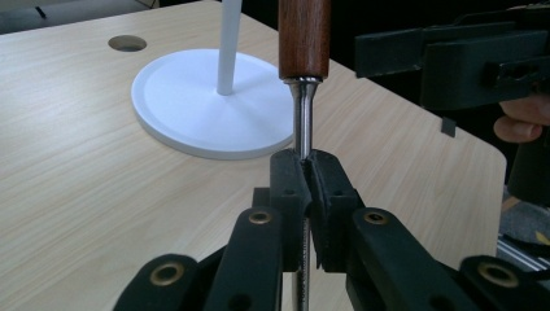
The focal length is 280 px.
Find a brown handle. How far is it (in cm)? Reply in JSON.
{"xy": [304, 14], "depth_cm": 8.8}
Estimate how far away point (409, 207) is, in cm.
29.0
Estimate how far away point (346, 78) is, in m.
0.444
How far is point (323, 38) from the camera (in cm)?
8.7
